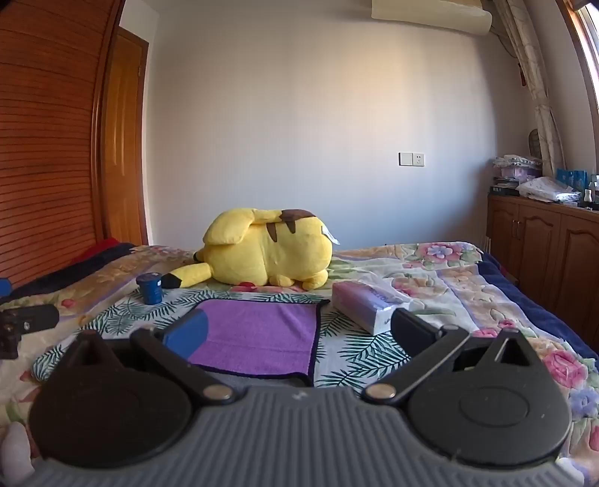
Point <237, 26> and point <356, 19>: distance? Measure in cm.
86
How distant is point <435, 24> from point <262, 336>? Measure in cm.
215
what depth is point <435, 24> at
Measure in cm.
130
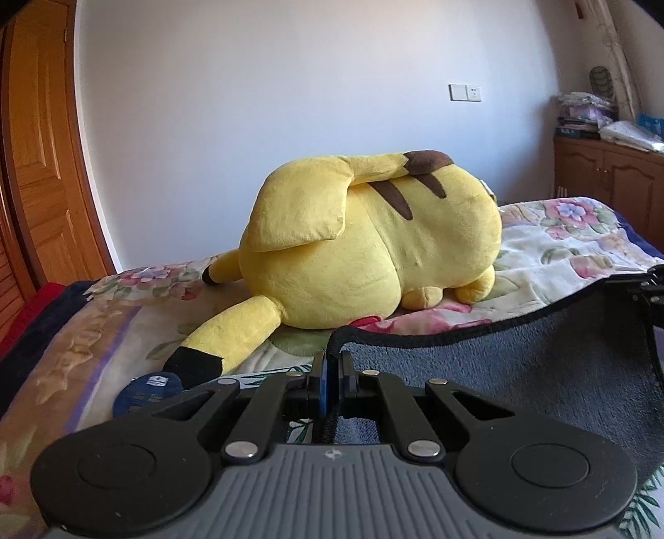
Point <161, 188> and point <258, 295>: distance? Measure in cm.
127
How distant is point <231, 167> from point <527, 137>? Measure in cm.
151
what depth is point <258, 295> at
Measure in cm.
37
